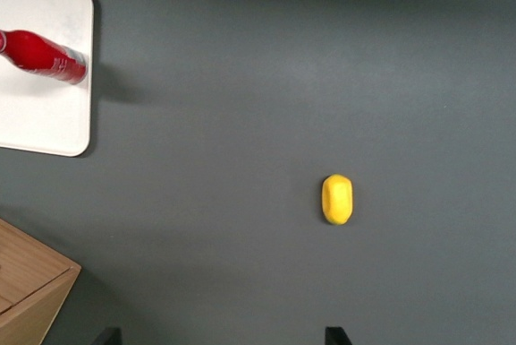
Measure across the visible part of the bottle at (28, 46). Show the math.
Real span: about 4.8 cm
Opposite edges: (20, 68), (34, 34)
Span in pixels = sqrt((34 - 20)^2 + (68 - 34)^2) = 37 px
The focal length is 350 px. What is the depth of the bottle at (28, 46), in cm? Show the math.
Depth = focal length * real span / span in pixels = 350 * 4.8 / 37 = 45.4 cm
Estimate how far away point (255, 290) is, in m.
0.636
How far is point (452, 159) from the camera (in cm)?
56.8
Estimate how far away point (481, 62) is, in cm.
53.3
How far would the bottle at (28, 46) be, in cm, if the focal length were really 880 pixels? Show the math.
Depth = focal length * real span / span in pixels = 880 * 4.8 / 37 = 114.2 cm
